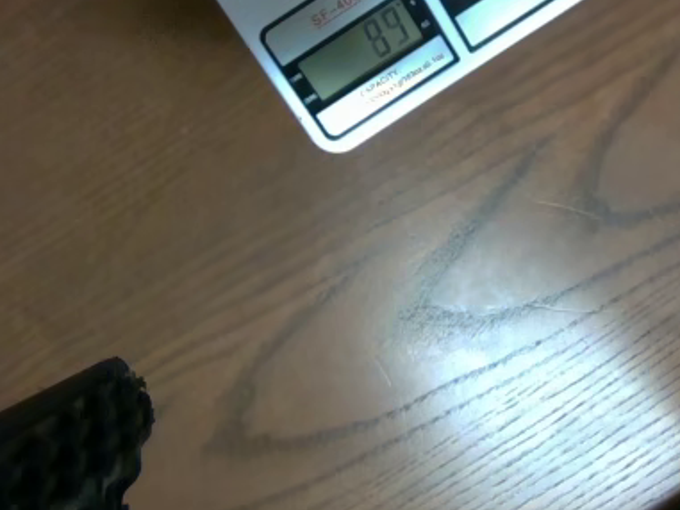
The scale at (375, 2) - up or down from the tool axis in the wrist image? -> up
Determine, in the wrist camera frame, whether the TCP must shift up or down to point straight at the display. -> up
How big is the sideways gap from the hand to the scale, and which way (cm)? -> 2.1 to the left
